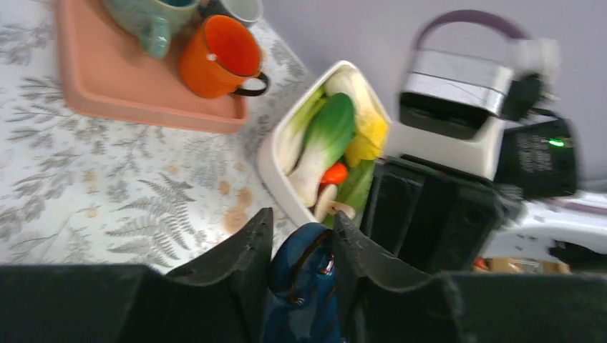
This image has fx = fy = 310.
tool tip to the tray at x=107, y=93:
34.0 cm.
